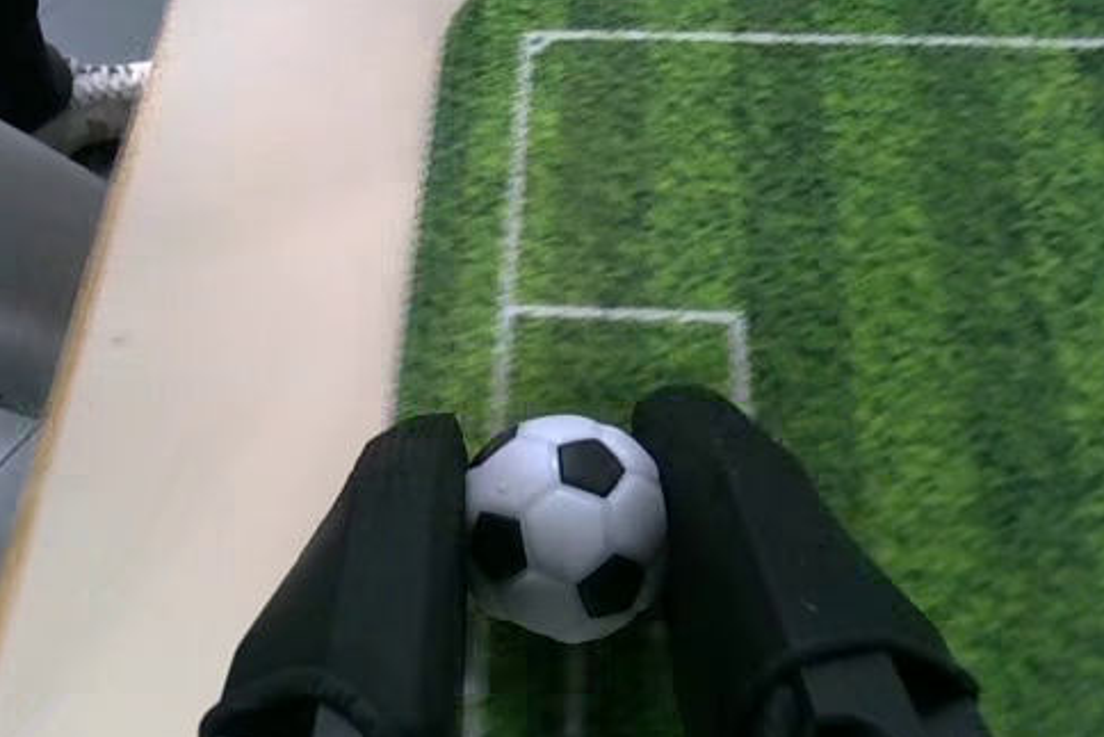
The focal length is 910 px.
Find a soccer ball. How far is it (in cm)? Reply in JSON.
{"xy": [566, 525], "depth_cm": 7.9}
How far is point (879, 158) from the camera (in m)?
0.13
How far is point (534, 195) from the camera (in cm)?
12.6
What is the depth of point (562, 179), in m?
0.13
